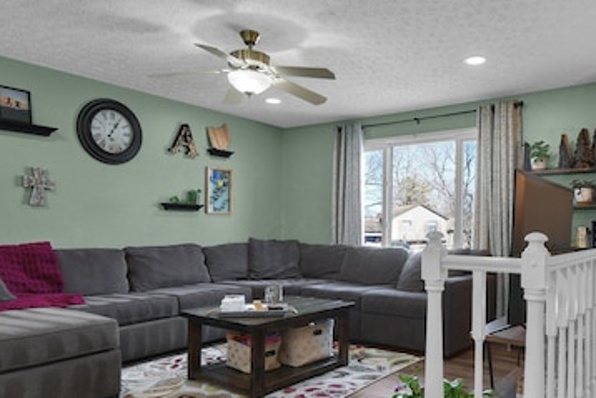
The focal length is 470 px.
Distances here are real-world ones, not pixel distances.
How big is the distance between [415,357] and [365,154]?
2805 millimetres

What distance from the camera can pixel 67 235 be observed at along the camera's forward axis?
187 inches

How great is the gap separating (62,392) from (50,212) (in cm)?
217

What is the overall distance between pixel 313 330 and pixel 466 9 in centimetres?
246

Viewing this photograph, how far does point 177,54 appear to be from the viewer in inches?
157

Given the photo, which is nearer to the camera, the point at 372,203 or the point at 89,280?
the point at 89,280

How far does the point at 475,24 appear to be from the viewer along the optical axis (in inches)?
119

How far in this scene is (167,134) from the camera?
551cm

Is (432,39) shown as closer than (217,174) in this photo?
Yes

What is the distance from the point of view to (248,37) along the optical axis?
3.23 meters

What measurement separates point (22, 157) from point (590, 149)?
16.3 ft

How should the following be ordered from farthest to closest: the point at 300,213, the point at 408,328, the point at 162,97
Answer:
the point at 300,213
the point at 162,97
the point at 408,328

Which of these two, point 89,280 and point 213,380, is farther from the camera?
point 89,280

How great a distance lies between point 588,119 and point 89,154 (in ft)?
15.4

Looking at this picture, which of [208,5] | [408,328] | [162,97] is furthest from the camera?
[162,97]

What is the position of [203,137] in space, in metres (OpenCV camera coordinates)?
(-1.04, -0.69, 5.84)

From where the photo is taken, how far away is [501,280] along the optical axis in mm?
4463

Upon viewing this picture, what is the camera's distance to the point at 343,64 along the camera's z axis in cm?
393

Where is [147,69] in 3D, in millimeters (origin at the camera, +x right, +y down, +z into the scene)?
(-1246, -1095, 4435)

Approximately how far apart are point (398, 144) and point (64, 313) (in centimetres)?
394

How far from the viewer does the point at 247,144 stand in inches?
248

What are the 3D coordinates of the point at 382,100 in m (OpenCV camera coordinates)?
(0.92, -1.03, 5.03)

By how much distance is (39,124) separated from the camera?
4597mm
